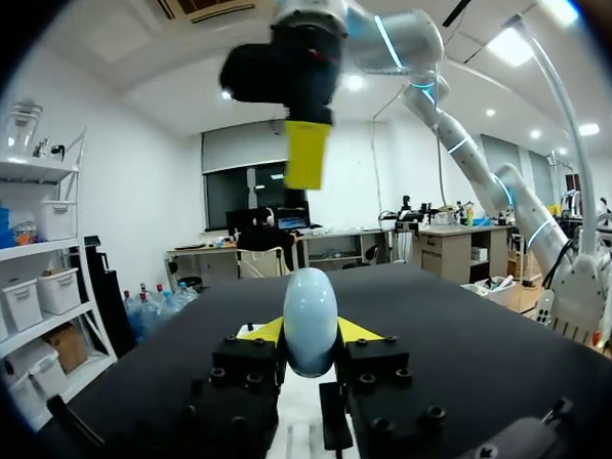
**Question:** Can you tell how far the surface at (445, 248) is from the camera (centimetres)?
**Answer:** 150.3 cm or so.

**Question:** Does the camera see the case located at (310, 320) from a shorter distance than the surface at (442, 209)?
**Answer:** yep

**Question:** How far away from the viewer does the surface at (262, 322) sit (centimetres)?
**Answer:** Around 37.8 cm.

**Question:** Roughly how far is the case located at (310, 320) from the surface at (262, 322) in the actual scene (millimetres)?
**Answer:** 337 mm or so.

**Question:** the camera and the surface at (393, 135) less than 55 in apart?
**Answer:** nope

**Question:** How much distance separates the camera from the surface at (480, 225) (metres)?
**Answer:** Maybe 1.587 m.

